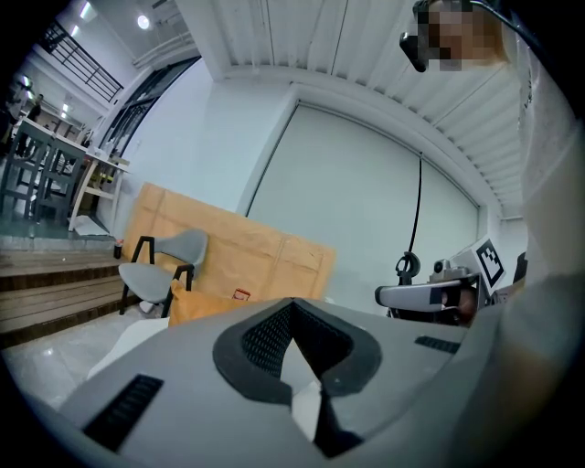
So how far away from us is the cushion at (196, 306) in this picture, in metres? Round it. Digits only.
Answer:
0.29
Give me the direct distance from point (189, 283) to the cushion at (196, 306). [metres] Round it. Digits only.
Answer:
0.53
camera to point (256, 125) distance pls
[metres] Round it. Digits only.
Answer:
1.10
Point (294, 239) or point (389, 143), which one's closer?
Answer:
point (294, 239)
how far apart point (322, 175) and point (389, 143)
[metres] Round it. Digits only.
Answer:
1.03
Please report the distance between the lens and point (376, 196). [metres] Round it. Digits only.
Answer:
1.24
